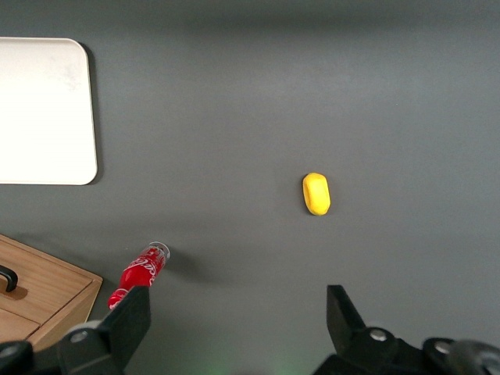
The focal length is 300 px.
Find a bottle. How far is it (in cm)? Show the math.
Position in the image: (141, 273)
Edge pixels: (127, 267), (147, 286)
Span in pixels = √((147 − 127)² + (286 − 267)²) = 28 px
True span ≈ 4.7 cm
Depth = focal length × true span / span in pixels = 300 × 4.7 / 28 = 50.4 cm
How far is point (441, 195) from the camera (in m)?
0.597
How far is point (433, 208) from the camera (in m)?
0.603
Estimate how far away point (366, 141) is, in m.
0.576
